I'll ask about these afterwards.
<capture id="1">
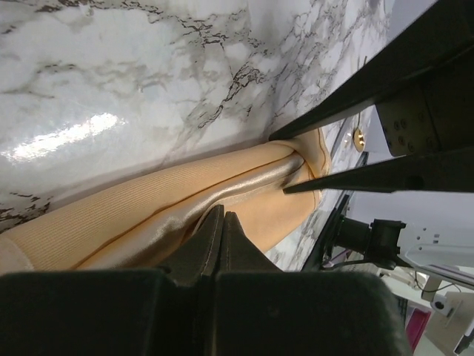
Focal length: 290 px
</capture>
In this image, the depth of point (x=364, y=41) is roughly 16.8 in.
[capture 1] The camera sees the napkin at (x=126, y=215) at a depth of 3.9 in.
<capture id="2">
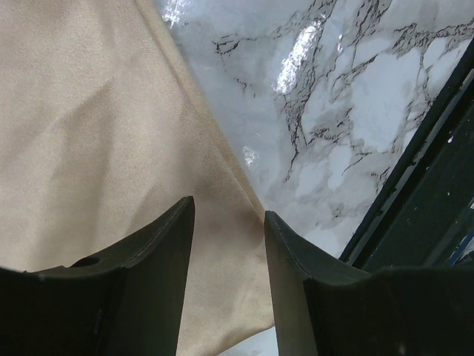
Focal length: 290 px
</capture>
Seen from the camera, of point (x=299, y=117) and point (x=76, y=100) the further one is point (x=299, y=117).
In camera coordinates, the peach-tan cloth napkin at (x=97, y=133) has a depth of 5.8 in.
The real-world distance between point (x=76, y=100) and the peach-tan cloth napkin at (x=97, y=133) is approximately 0.7 in.
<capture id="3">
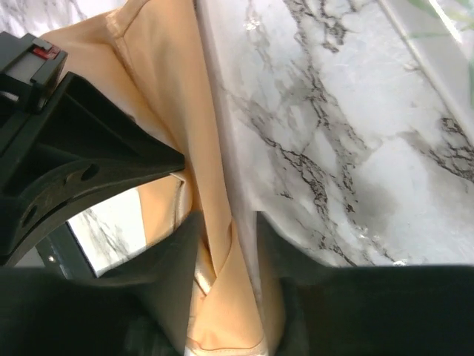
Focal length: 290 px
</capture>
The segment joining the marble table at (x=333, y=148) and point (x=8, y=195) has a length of 5.2 in.
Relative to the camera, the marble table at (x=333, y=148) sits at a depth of 5.8 in.
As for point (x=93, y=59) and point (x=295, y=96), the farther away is point (x=93, y=59).
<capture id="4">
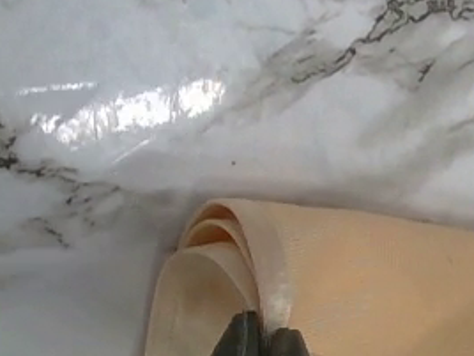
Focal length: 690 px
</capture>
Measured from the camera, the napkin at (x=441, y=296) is 8.6 in away.
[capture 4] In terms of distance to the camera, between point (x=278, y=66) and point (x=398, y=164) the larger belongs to point (x=398, y=164).
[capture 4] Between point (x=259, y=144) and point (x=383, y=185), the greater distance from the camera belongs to point (x=383, y=185).
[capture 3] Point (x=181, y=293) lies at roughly 3.4 in from the camera.
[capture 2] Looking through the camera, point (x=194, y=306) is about 7.2 in away.
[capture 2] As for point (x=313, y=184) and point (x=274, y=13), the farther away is point (x=313, y=184).
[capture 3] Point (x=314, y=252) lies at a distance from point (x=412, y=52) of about 4.4 in.
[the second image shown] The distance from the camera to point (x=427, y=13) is 6.1 in.
